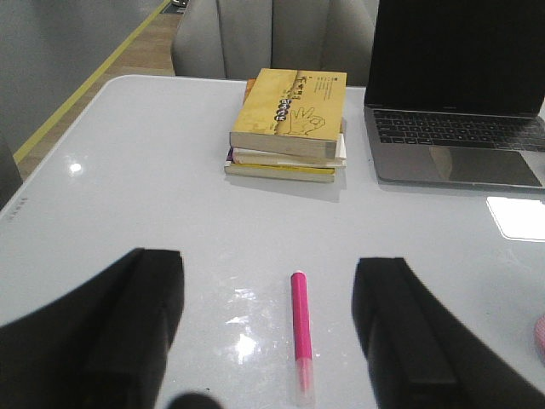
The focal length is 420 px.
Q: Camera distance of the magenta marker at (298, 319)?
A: 15.6 inches
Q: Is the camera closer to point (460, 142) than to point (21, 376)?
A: No
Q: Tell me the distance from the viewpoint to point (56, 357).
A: 2.6 inches
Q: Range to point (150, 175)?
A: 22.9 inches
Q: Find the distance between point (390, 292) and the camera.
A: 3.7 inches
